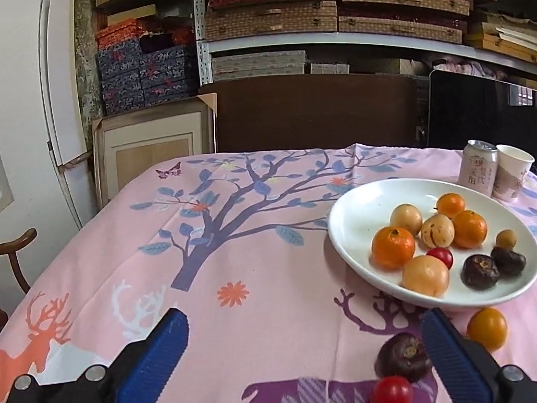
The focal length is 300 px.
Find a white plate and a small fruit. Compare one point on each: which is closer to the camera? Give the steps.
White plate: at (362, 210), depth ≈ 38.0 cm
Small fruit: at (392, 242), depth ≈ 27.5 cm
Comparison: 27.5 < 38.0
Closer: small fruit
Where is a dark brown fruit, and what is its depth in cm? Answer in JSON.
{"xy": [403, 355], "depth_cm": 19.1}
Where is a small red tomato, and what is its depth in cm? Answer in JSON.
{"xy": [392, 392], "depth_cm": 16.3}
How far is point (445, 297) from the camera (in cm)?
25.3
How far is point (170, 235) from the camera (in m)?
0.371
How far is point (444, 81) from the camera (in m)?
0.941
